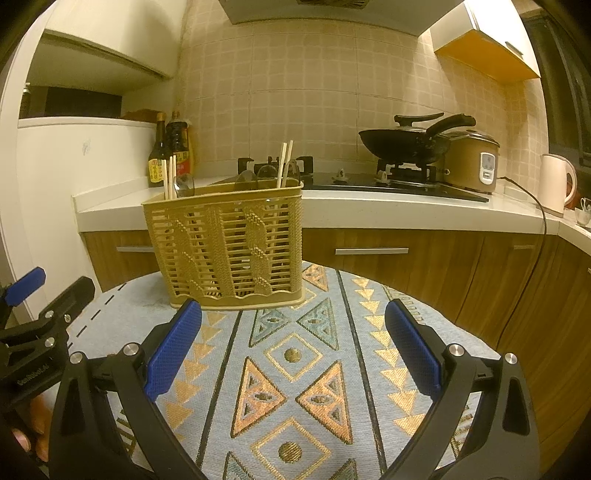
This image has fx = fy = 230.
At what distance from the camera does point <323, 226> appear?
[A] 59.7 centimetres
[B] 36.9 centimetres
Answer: [B]
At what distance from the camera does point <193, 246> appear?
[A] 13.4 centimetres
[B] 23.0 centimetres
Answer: [B]
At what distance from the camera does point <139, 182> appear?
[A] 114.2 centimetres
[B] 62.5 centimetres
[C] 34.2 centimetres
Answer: [B]
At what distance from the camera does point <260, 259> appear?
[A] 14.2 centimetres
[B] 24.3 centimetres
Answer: [B]
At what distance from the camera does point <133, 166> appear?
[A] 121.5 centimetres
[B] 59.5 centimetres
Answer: [B]
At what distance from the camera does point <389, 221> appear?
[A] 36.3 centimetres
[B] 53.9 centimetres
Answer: [A]
